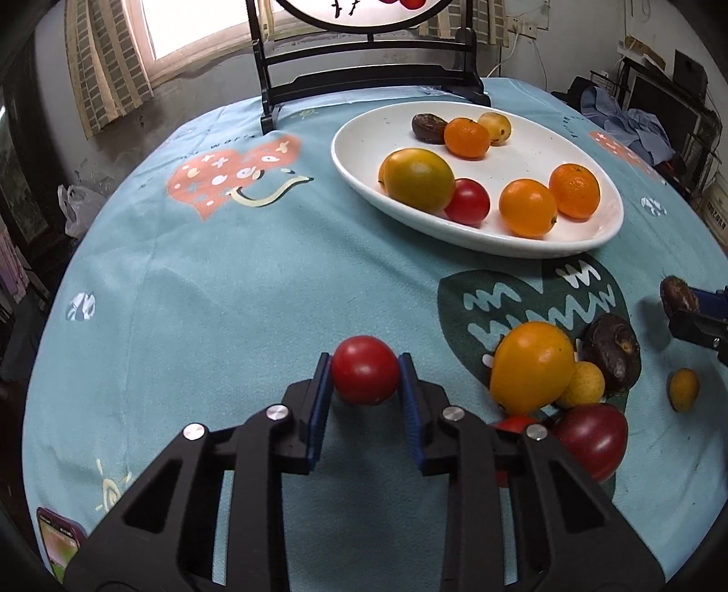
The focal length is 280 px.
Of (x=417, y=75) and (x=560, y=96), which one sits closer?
(x=417, y=75)

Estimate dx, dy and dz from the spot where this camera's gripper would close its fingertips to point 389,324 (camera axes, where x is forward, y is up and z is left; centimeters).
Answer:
(0.9, 1.7, -1.3)

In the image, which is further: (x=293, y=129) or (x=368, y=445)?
(x=293, y=129)

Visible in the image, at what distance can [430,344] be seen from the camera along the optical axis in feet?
0.434

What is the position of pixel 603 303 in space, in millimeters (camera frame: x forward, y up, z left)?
(132, -10, -155)

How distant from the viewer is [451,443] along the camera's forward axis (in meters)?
0.069

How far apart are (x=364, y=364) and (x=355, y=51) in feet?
3.537

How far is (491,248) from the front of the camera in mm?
135

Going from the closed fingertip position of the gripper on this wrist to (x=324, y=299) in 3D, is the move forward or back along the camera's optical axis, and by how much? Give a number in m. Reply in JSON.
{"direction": "forward", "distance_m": 0.020}

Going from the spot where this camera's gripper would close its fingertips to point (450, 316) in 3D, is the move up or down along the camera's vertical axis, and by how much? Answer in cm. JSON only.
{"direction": "up", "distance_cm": 2.0}

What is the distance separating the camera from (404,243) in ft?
0.553

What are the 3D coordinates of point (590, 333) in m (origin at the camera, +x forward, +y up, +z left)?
(0.112, -0.024, -0.120)

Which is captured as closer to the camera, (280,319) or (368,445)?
(368,445)

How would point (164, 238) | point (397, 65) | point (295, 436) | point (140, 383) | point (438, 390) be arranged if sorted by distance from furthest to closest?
point (397, 65) > point (164, 238) > point (140, 383) > point (438, 390) > point (295, 436)

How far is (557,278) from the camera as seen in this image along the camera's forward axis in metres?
0.146

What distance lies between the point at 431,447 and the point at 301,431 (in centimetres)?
3.8

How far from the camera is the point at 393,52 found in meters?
0.750

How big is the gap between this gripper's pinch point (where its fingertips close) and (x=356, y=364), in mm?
26

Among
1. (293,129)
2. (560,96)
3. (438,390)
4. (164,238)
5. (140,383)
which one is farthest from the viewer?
(560,96)

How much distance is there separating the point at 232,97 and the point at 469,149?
3.261ft

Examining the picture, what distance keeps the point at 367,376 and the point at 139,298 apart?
6.99 inches

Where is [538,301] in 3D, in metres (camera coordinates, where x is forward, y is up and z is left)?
(0.142, -0.007, -0.103)

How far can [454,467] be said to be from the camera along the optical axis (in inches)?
2.44

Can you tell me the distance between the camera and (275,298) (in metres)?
0.153

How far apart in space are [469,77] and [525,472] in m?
0.525

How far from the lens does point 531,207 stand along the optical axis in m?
0.140

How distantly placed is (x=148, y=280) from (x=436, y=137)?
28.7 cm
